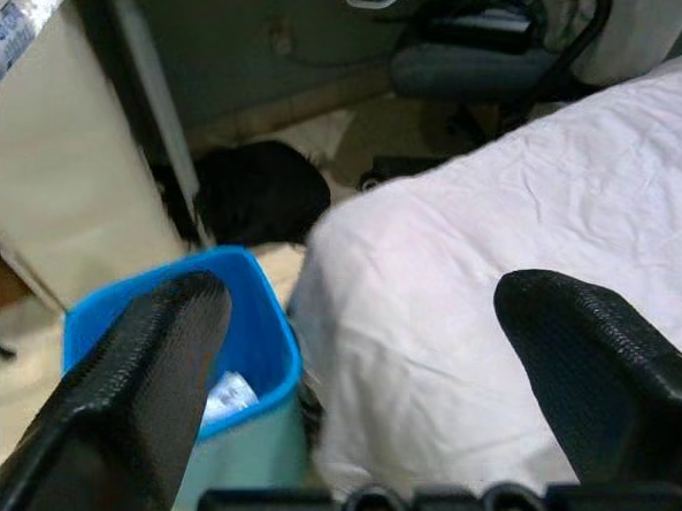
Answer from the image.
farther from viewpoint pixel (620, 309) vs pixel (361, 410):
Pixel (361, 410)
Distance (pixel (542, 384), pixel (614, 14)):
0.77 m
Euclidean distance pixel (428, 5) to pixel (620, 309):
1.12 m
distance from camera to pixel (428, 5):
1.03 m
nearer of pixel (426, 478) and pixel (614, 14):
Pixel (426, 478)
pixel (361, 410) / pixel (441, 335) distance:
0.10 m
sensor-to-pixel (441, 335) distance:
0.39 m
